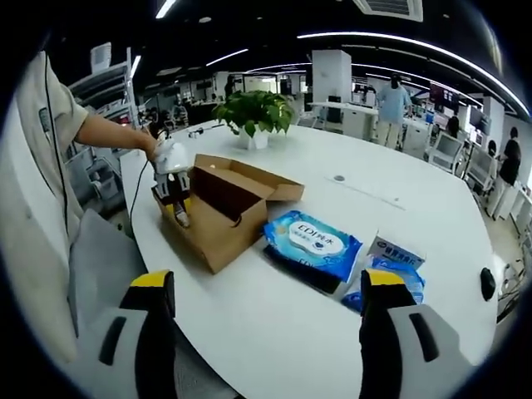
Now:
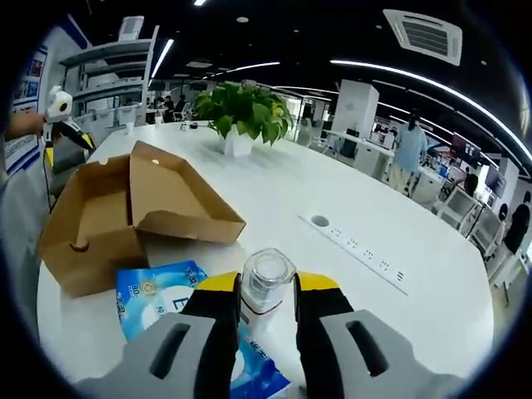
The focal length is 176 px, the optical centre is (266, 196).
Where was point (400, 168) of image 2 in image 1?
[388, 123]
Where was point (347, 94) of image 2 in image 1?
[320, 63]
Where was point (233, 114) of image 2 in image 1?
[251, 117]
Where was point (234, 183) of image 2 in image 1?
[273, 167]
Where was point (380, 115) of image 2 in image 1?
[356, 74]
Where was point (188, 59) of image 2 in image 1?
[157, 69]
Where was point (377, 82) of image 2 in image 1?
[347, 46]
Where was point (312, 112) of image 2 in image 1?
[288, 86]
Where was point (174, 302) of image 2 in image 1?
[299, 228]
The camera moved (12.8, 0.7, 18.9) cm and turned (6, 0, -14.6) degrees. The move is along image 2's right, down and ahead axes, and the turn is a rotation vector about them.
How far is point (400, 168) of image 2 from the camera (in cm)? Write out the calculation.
Match in image 1: (388, 123)
Lens distortion: too large to triangulate
Depth ≈ 189.6 cm
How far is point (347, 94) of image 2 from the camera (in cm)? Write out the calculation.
Match in image 1: (320, 63)
Lens distortion: too large to triangulate
Depth ≈ 433.2 cm
